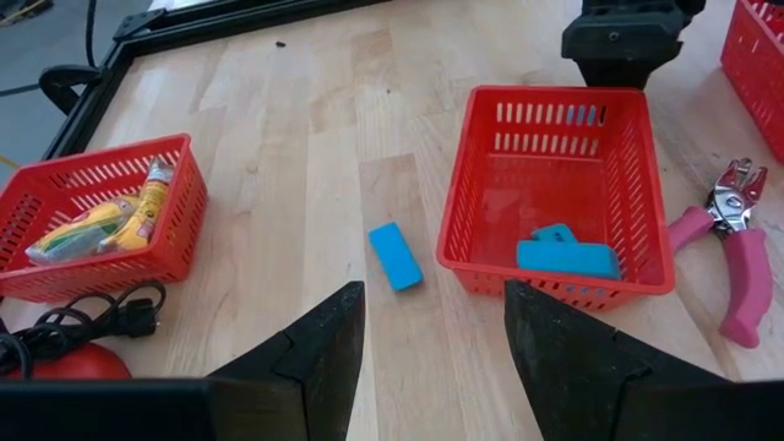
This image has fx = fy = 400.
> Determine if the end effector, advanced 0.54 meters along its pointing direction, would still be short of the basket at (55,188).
No.
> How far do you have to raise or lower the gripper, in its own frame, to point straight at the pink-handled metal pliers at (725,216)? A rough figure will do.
Go 0.02 meters down.
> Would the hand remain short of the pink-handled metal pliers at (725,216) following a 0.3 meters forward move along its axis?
No.
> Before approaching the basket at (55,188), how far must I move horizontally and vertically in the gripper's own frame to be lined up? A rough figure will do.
Shift 0.30 meters to the left and 0.03 meters down.
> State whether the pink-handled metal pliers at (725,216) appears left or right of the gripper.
Hmm, right.
